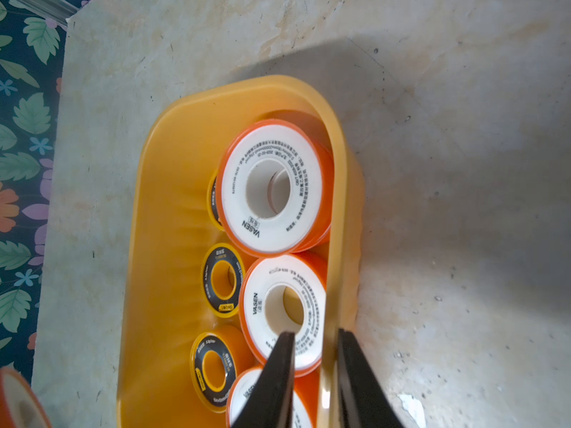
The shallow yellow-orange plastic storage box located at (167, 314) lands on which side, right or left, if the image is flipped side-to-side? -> right
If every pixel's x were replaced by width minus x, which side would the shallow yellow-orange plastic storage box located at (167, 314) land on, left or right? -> right
